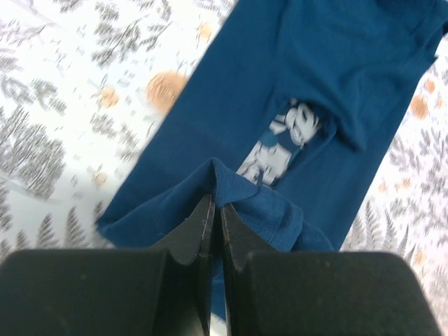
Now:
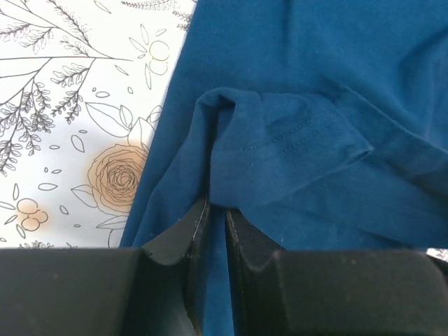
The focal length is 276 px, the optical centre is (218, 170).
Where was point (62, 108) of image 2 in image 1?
[146, 42]
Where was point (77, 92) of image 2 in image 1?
[156, 37]
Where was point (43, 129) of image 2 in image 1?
[132, 49]
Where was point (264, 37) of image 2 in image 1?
[264, 39]
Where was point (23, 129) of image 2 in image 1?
[121, 46]
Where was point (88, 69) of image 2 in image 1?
[166, 27]
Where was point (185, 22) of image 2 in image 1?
[223, 21]
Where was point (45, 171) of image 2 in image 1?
[125, 73]
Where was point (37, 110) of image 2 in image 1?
[132, 39]
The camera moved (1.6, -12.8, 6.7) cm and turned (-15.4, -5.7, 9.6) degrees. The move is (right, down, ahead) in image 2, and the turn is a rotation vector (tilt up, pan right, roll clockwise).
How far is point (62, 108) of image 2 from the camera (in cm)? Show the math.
Match in image 1: (146, 42)
Lens distortion: small
With the camera's turn undone = (146, 42) rotated by (15.4, 5.7, -9.6) degrees = (135, -43)
Disparity in y = -43 - 108 = -151 px
Pixels from centre = -43 - 170 = -213 px
Depth = (focal length · move down - pixels from centre · move ahead) / disparity = (276 · (-12.8) - (-213) · 6.7) / (-151) = (-3532.8 - (-1427.1)) / (-151) = -2105.7 / (-151) = 13.9 cm
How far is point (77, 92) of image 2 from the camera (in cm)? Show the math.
Match in image 1: (156, 37)
Lens distortion: small
With the camera's turn undone = (156, 37) rotated by (15.4, 5.7, -9.6) degrees = (144, -53)
Disparity in y = -53 - 92 = -145 px
Pixels from centre = -53 - 170 = -223 px
Depth = (focal length · move down - pixels from centre · move ahead) / disparity = (276 · (-12.8) - (-223) · 6.7) / (-145) = (-3532.8 - (-1494.1)) / (-145) = -2038.7 / (-145) = 14.1 cm
